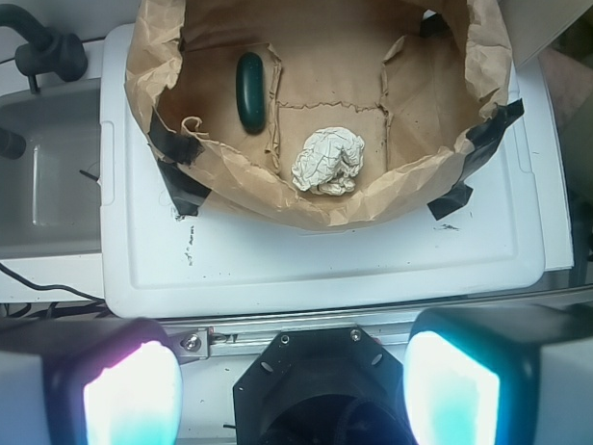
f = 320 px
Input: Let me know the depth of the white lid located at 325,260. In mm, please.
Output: 301 mm
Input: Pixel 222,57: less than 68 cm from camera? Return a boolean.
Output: true
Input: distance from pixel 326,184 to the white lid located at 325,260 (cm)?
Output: 7.3 cm
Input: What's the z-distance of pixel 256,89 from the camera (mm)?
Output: 283 mm
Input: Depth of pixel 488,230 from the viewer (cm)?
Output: 31.2 cm
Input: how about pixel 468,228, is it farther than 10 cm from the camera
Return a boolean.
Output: true
